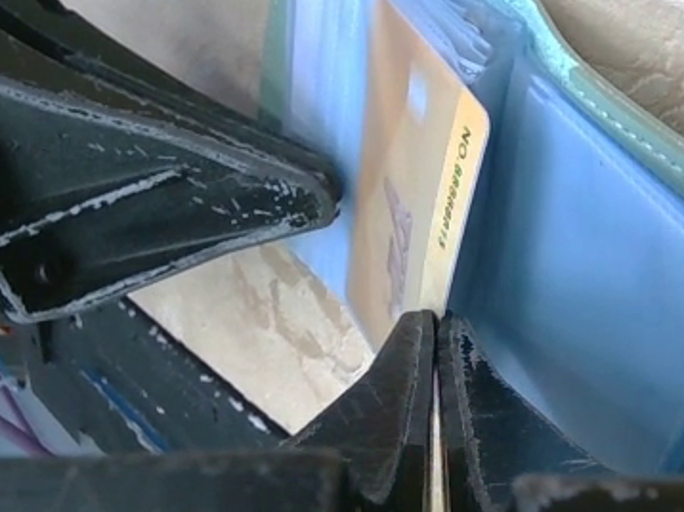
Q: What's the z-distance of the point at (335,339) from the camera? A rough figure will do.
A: That's 9 in.
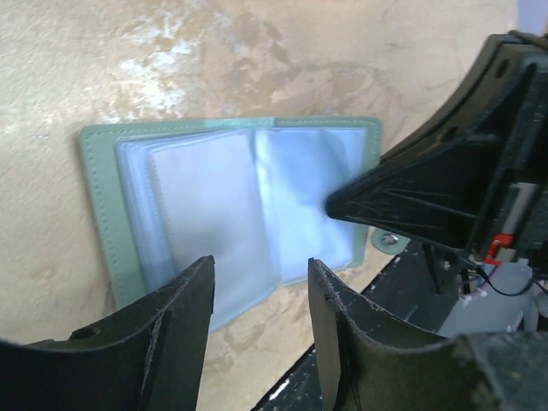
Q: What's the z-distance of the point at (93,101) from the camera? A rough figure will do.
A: That's 6 in.
